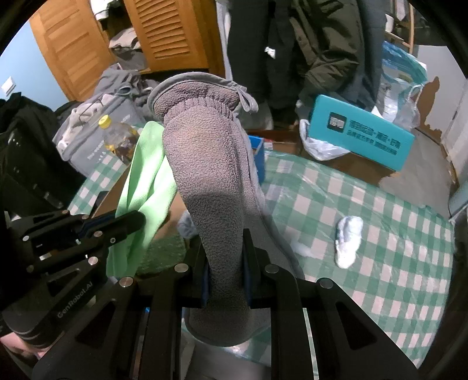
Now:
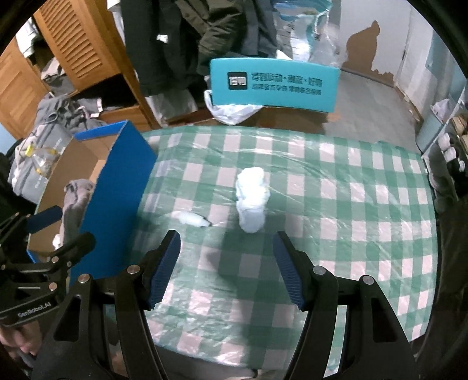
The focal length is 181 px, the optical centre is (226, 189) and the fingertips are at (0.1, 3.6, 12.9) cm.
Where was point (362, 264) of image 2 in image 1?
[399, 303]
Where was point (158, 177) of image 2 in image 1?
[270, 200]
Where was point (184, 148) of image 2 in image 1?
[295, 179]
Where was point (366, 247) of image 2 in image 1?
[404, 291]
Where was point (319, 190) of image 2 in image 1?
[386, 242]
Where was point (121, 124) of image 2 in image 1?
[258, 140]
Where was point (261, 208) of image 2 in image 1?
[355, 251]
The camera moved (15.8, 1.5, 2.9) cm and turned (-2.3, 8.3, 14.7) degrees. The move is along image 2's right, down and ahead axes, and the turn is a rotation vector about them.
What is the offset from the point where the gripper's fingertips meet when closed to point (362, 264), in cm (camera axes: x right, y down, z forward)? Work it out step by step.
Match in image 1: (399, 303)
Lens distortion: too large to triangulate
Depth ≈ 20.7 cm
Right of the camera ≈ 21.5 cm
Down from the camera ≈ 11.9 cm
From the fingertips = (right, down, depth) - fingertips = (21.5, 11.9, 20.7) - (0.1, 3.6, 12.9) = (21.4, 8.3, 7.8) cm
Between the fingers? no
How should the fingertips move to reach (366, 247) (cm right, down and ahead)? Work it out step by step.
Match in image 1: (404, 291)
Lens distortion: too large to triangulate
Depth ≈ 21.8 cm
Right of the camera ≈ 22.8 cm
Down from the camera ≈ 9.5 cm
From the fingertips = (right, down, depth) - fingertips = (22.8, 9.5, 21.8) - (0.1, 3.6, 12.9) = (22.7, 5.9, 8.9) cm
Between the fingers? no
